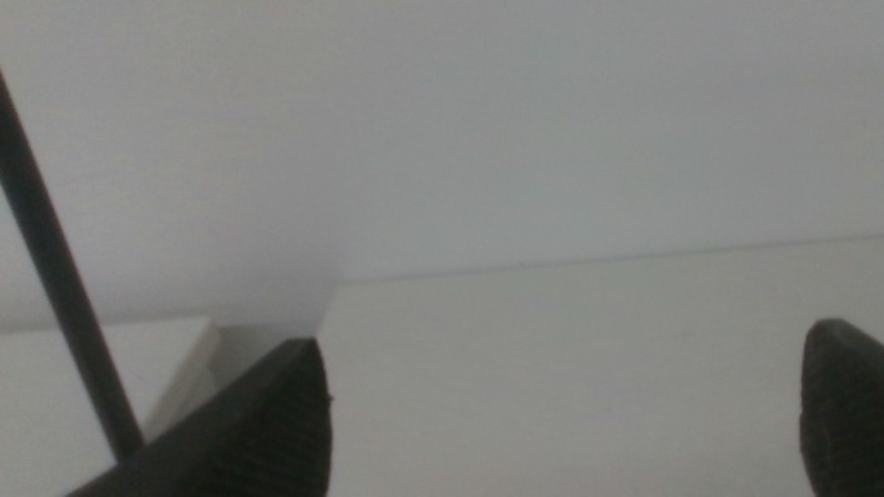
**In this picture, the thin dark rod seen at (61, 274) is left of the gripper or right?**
left

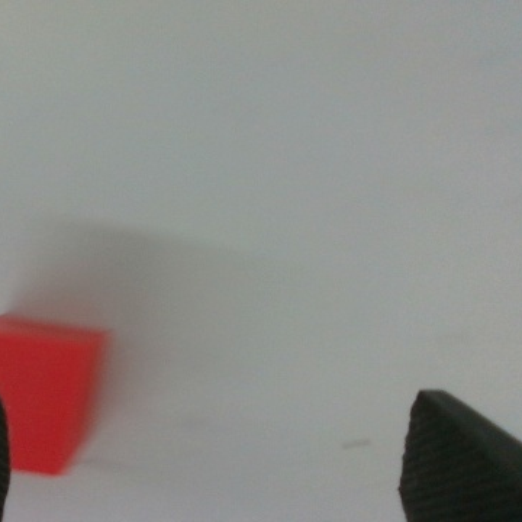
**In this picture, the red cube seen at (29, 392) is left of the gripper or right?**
left

